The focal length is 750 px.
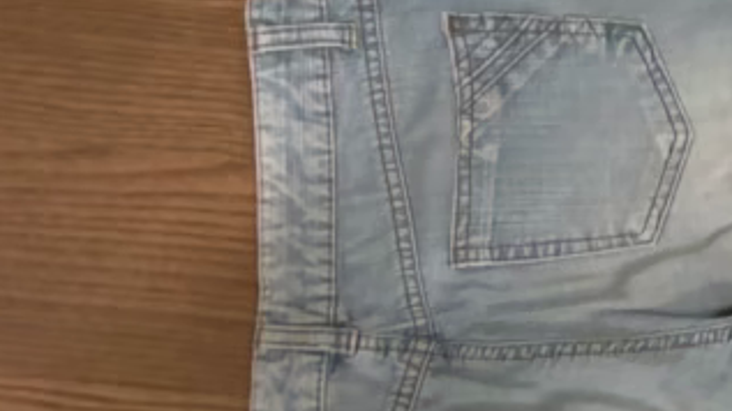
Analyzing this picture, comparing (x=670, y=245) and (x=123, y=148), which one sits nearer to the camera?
(x=670, y=245)

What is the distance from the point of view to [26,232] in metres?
0.419

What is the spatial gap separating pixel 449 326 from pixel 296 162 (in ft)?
0.384

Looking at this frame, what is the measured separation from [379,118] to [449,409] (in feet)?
0.515

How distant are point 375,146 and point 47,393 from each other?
0.693 feet

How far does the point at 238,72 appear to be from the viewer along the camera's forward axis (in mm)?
417

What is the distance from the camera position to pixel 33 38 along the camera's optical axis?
1.417 feet

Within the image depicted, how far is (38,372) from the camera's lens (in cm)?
41.0

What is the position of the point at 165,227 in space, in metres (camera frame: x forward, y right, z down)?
(0.412, -0.102, 0.012)

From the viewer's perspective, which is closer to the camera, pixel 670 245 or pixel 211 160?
pixel 670 245

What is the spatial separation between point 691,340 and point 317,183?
214 mm

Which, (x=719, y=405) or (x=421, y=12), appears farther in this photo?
(x=421, y=12)

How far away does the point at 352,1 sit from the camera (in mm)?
415

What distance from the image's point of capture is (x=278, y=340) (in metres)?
0.397

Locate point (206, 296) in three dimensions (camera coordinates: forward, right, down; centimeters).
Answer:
(40.5, -8.1, 4.8)

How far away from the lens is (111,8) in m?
0.429

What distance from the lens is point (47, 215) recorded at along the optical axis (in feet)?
1.375

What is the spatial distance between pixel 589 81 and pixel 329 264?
16.9 centimetres

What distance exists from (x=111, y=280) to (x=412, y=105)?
180 mm

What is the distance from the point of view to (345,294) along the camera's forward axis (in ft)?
1.300

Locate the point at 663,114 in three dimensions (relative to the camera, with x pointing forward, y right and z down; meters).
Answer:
(0.389, 0.159, -0.050)
